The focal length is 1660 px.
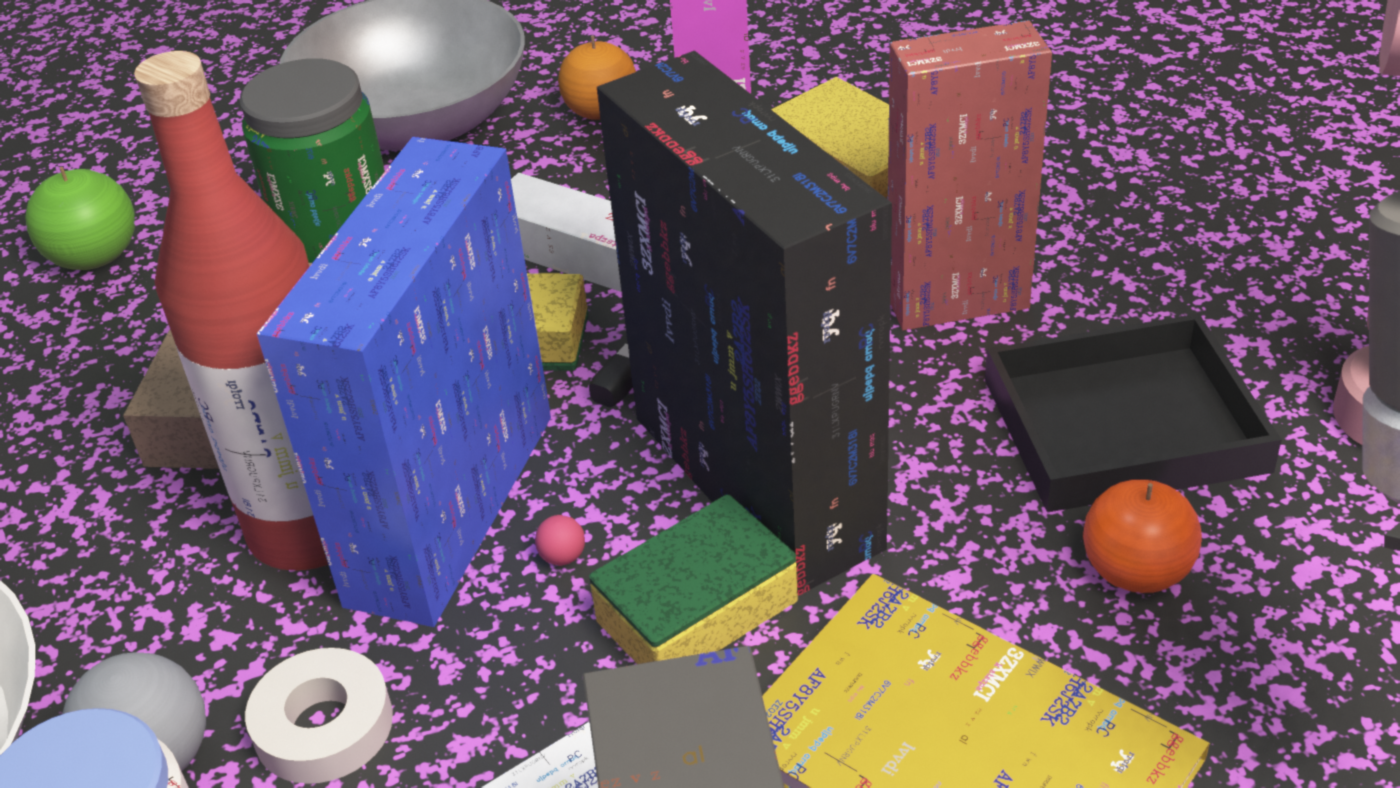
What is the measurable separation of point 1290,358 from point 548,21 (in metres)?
0.682

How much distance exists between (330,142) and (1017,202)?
16.75 inches

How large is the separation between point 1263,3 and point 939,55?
518 millimetres

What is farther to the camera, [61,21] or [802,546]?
[61,21]

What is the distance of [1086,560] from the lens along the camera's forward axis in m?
0.903

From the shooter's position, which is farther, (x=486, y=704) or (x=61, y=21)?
(x=61, y=21)

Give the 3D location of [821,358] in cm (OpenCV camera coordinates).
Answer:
(5.8, -1.7, 79.7)

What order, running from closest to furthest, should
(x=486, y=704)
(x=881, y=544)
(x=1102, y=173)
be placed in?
1. (x=486, y=704)
2. (x=881, y=544)
3. (x=1102, y=173)

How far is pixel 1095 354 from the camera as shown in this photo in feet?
3.322

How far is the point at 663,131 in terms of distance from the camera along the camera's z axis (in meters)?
0.819

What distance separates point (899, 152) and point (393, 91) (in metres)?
0.497

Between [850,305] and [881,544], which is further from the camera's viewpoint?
[881,544]

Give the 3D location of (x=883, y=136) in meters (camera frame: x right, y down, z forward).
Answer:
(0.128, -0.180, 1.160)

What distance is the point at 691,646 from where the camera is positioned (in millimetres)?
852

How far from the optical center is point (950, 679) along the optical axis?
83.1 centimetres

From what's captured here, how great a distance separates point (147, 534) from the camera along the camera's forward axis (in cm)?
96.4

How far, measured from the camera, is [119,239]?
1144mm

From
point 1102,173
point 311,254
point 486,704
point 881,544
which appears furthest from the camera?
point 1102,173

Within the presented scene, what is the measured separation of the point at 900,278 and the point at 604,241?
0.197m

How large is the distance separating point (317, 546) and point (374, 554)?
71 millimetres

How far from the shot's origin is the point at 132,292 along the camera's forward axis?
3.748 ft

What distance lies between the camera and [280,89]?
3.423 feet

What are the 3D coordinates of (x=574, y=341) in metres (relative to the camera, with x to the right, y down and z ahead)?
(-0.079, -0.033, 1.041)
